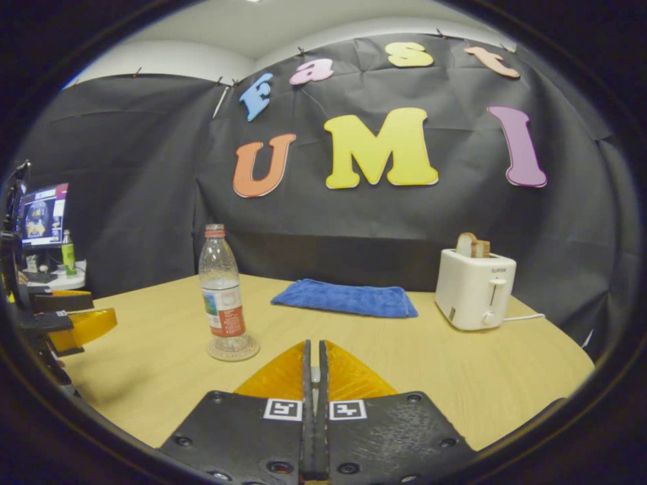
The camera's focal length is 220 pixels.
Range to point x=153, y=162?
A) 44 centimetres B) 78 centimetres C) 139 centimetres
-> B)
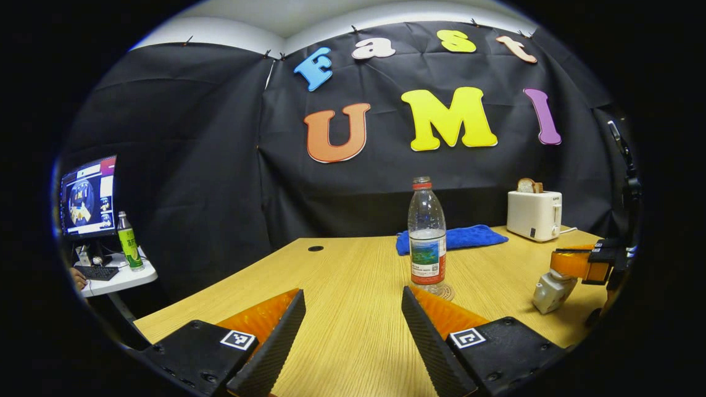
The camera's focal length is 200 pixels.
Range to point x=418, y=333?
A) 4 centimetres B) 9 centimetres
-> B)
